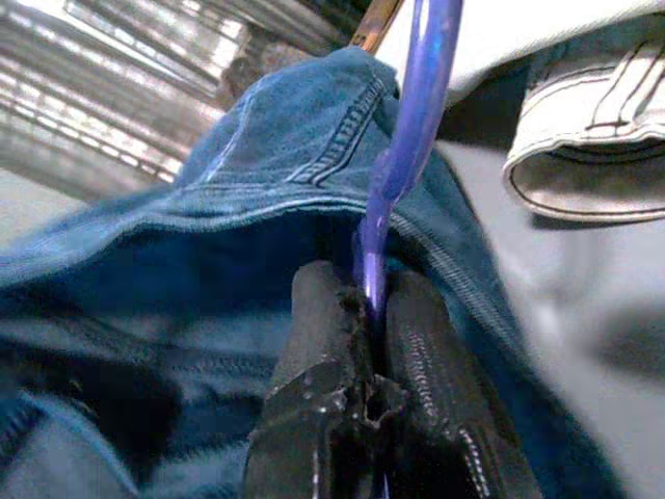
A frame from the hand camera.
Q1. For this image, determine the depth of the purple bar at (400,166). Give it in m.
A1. Maybe 0.068m.

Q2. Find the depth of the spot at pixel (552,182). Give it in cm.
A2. The camera is 16.4cm from the spot at pixel (552,182).

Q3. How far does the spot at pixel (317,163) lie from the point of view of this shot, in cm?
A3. Looks like 16.0cm.

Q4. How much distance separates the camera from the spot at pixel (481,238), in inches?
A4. The spot at pixel (481,238) sits about 8.2in away.

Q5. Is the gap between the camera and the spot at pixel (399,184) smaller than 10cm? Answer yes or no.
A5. Yes

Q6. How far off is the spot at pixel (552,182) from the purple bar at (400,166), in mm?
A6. I'd say 123mm.

